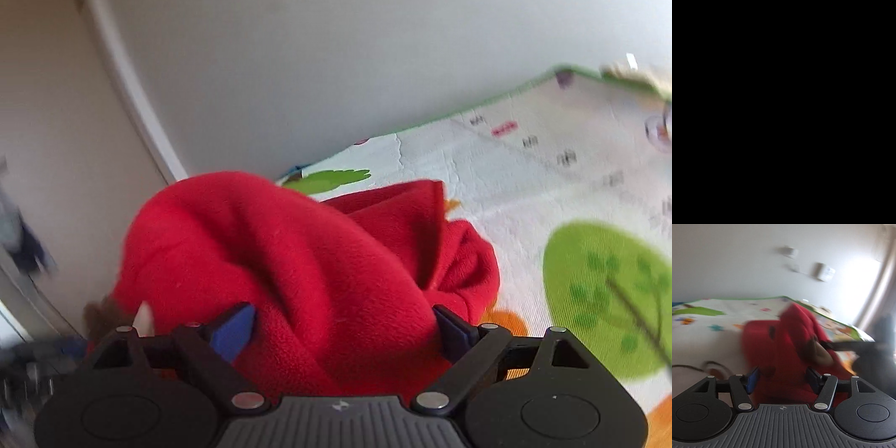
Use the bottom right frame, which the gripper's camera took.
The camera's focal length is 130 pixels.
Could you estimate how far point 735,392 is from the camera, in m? It's 0.071 metres away.
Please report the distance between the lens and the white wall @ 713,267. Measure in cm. It's 67.1 centimetres away.
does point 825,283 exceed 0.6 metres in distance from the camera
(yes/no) Yes.
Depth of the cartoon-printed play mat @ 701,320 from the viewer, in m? It's 0.342 metres away.
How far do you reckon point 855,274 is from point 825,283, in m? Close to 0.490 metres.
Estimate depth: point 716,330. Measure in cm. Somewhere near 32.4 centimetres.
